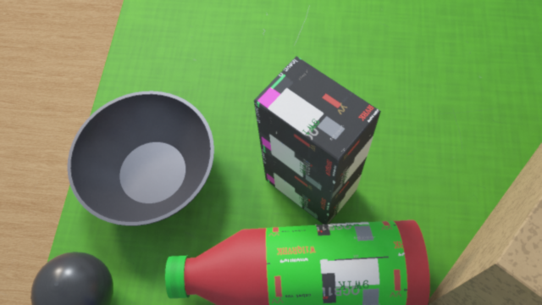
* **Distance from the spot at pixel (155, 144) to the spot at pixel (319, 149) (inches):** 7.8 inches
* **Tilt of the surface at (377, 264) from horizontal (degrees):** 10°
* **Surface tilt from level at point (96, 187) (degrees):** 50°
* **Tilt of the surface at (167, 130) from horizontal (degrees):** 44°
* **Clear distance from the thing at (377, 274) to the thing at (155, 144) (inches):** 1.1 inches
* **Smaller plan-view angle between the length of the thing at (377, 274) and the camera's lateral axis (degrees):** 3°
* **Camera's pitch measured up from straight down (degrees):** 25°
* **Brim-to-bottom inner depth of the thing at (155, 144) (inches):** 1.4 inches
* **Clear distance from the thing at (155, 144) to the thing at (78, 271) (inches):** 1.1 inches
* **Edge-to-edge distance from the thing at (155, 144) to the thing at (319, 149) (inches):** 1.5 inches
